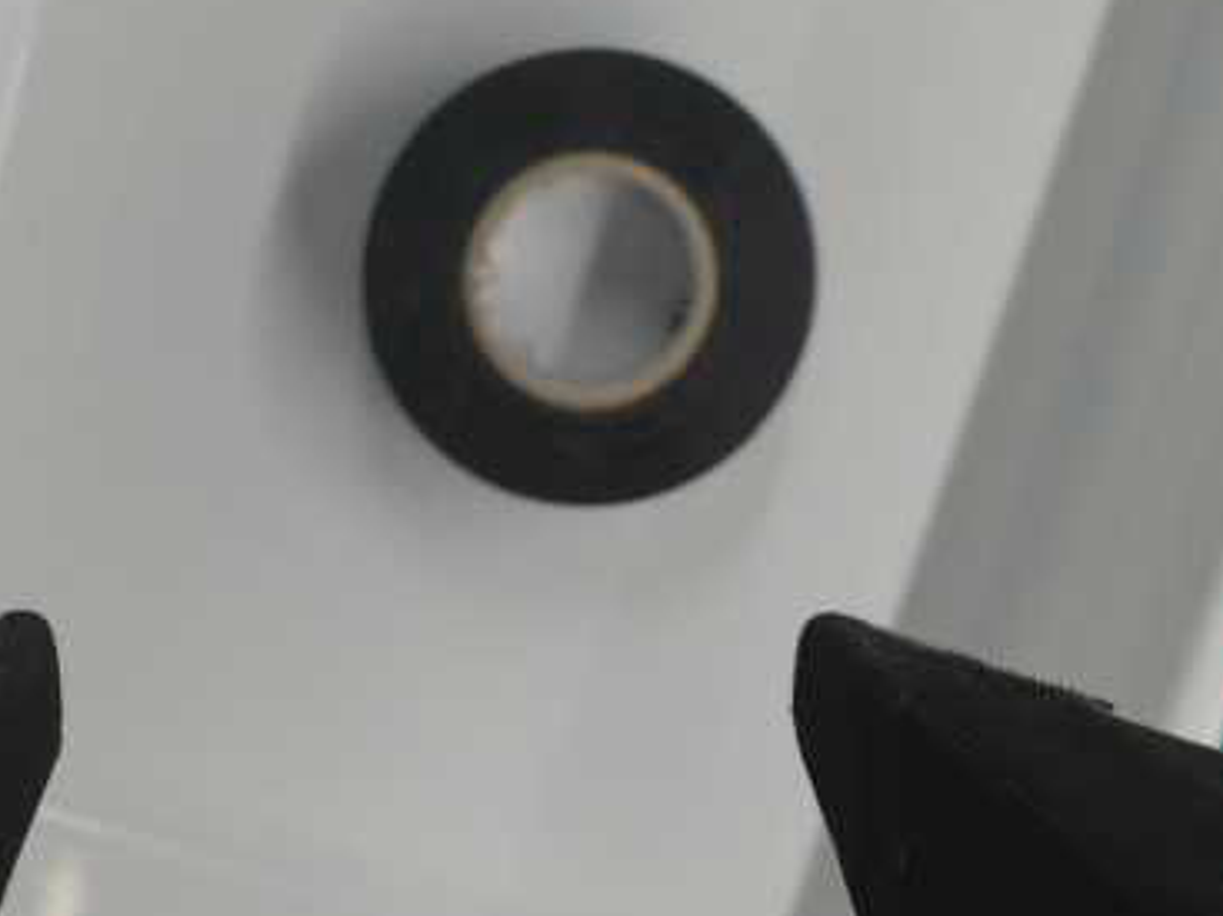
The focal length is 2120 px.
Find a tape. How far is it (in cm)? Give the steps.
Pixel: (594, 228)
Edges: (364, 276), (814, 276)
Size in pixels = 814 - 364 = 450 px
Actual size ≈ 6.5 cm
Distance = focal length × actual size / size in pixels = 2120 × 6.5 / 450 = 30.6 cm
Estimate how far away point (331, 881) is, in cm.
34.6
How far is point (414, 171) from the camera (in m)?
0.308
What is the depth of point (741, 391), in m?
0.310
